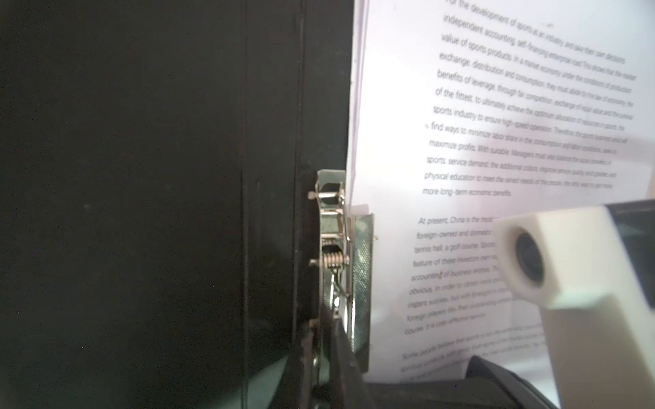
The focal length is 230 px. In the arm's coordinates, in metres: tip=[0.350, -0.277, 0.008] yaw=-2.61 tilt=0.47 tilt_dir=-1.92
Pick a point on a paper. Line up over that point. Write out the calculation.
Paper: pixel (503, 121)
Spot straight below the gripper: (318, 336)
Error right in the picture ≈ 0.100 m
Error up in the picture ≈ 0.085 m
Picture right, in the arm's axes = (cos(yaw), sin(yaw)) = (cos(-2.61), sin(-2.61)) = (-0.862, -0.507)
Picture up, in the arm's axes = (-sin(yaw), cos(yaw)) = (0.507, -0.862)
Move = error right × picture right + error up × picture up = 0.100 × (-0.862, -0.507) + 0.085 × (0.507, -0.862) = (-0.043, -0.124) m
New position = tip + move = (0.350, -0.277) + (-0.043, -0.124) = (0.307, -0.401) m
Length of the move = √((-0.043)² + (-0.124)²) = 0.131 m
Lined up before the move (within 0.02 m)? 0.131 ≥ 0.02, so no
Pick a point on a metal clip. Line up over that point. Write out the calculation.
Metal clip: pixel (344, 261)
Spot straight below the gripper: (318, 336)
Error right in the picture ≈ 0.011 m
Error up in the picture ≈ 0.030 m
Picture right, in the arm's axes = (cos(yaw), sin(yaw)) = (cos(-2.61), sin(-2.61)) = (-0.862, -0.507)
Picture up, in the arm's axes = (-sin(yaw), cos(yaw)) = (0.507, -0.862)
Move = error right × picture right + error up × picture up = 0.011 × (-0.862, -0.507) + 0.030 × (0.507, -0.862) = (0.006, -0.031) m
New position = tip + move = (0.350, -0.277) + (0.006, -0.031) = (0.356, -0.308) m
Length of the move = √(0.006² + (-0.031)²) = 0.032 m
Lined up before the move (within 0.02 m)? 0.032 ≥ 0.02, so no
